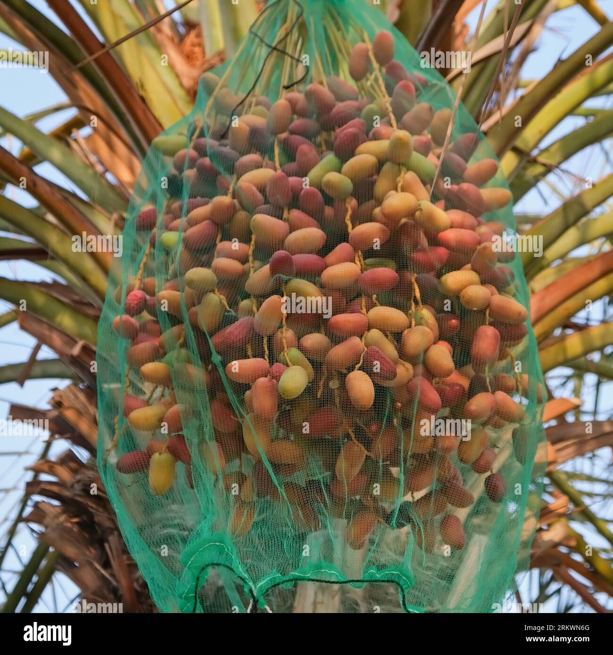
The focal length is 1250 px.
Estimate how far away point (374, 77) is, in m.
1.337
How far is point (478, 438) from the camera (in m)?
1.240
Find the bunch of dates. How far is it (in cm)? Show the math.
Location: (326, 310)
Edge pixels: (310, 82), (353, 546)
Apparent span = √((353 − 310)² + (546 − 82)²) = 466 px
Actual span ≈ 46.0 cm
Distance = focal length × actual span / apparent span = 1250 × 46.0 / 466 = 123.4 cm
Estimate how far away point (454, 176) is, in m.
1.305
